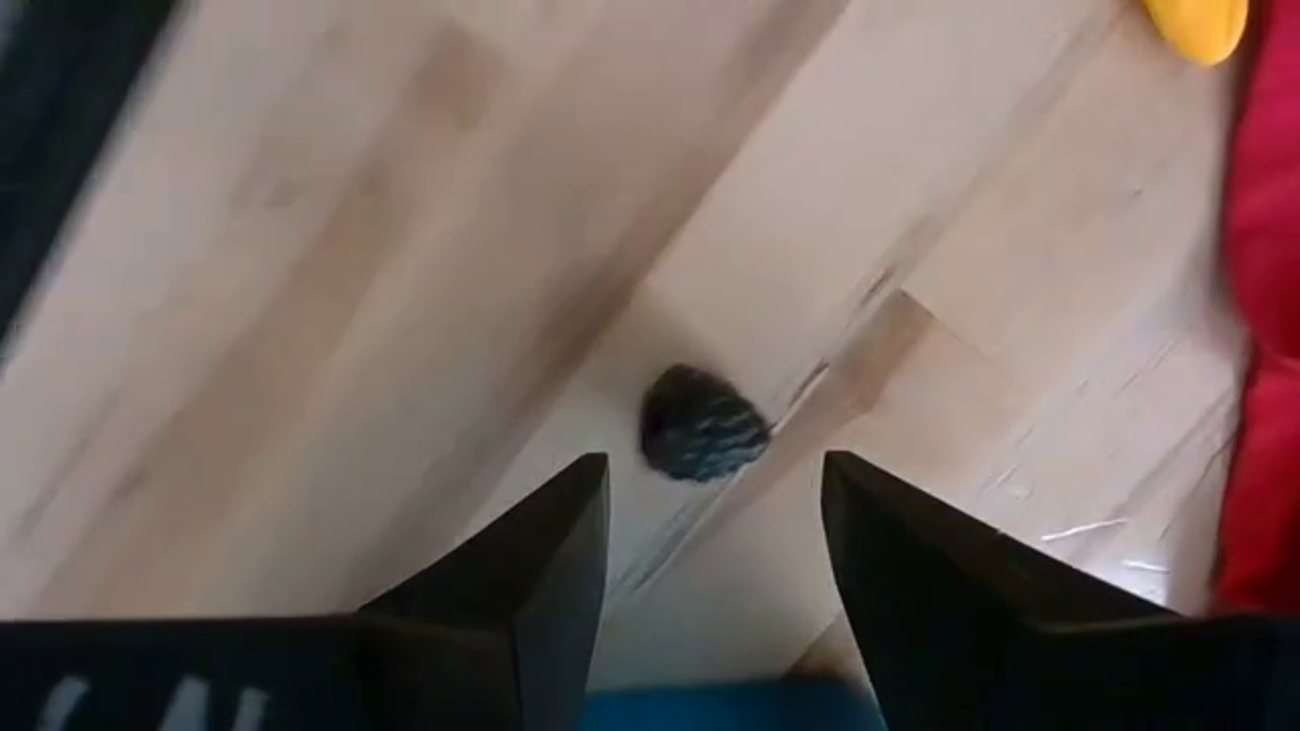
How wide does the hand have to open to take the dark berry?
1.0 inches
